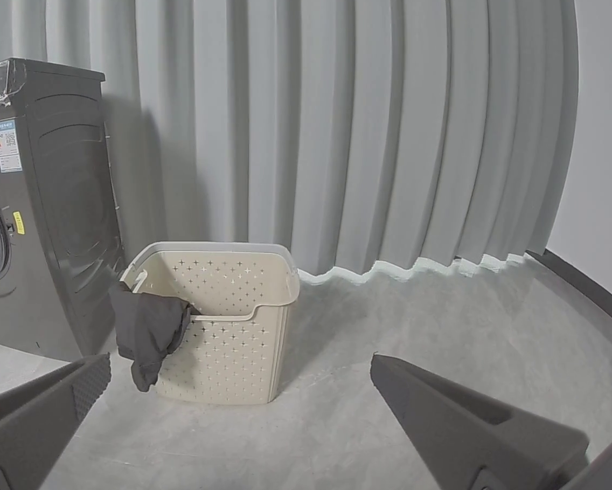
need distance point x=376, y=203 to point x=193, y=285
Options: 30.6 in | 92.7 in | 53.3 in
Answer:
30.6 in
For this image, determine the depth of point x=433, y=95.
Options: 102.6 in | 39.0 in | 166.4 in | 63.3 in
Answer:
39.0 in
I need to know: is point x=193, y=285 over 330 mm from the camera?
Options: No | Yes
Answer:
Yes
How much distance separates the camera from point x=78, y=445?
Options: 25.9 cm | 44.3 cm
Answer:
44.3 cm
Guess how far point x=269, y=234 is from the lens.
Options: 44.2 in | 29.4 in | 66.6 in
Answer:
44.2 in
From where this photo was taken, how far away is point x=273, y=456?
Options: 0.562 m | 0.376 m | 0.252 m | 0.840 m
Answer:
0.562 m
